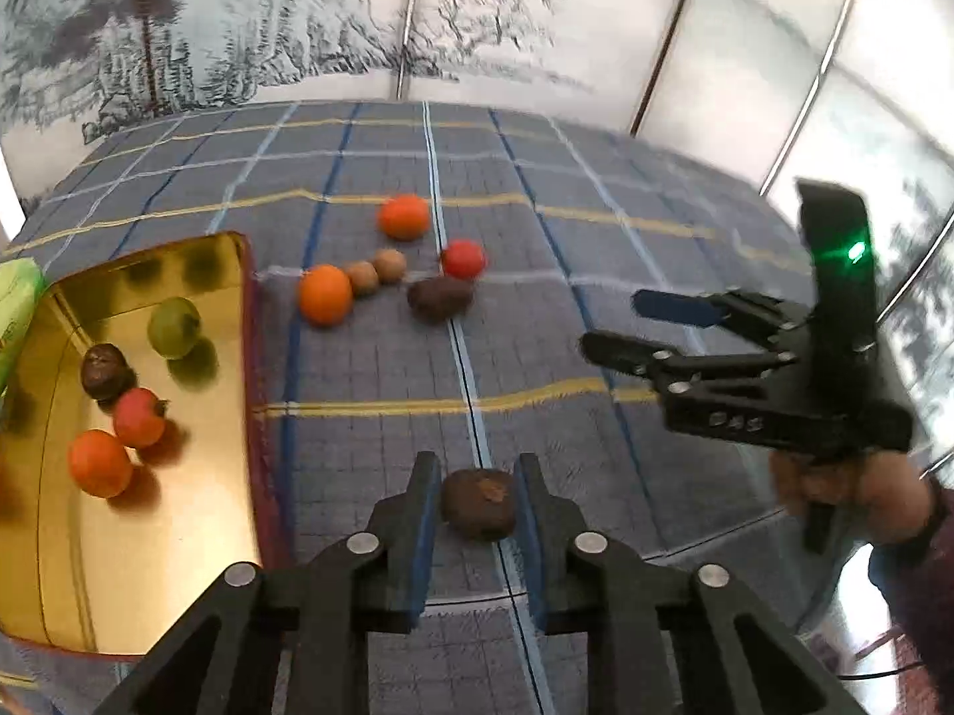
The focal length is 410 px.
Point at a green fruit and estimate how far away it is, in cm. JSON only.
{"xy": [175, 318], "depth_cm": 19.3}
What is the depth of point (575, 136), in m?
0.57
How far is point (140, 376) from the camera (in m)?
0.20
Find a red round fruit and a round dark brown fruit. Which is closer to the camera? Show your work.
Red round fruit: at (464, 258), depth ≈ 28.0 cm
Round dark brown fruit: at (475, 498), depth ≈ 17.3 cm
Depths: 17.3 < 28.0
Closer to the camera: round dark brown fruit
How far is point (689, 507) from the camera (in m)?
0.21
